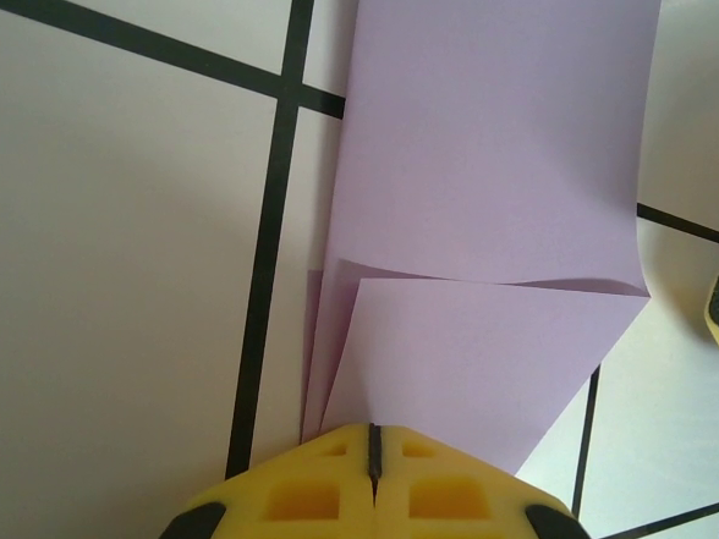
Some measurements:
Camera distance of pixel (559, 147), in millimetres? 120
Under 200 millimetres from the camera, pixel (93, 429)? yes
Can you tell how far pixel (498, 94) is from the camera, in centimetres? 10.8
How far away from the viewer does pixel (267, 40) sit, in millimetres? 81
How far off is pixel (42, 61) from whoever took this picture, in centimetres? 6.5
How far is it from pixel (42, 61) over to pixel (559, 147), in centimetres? 10.7
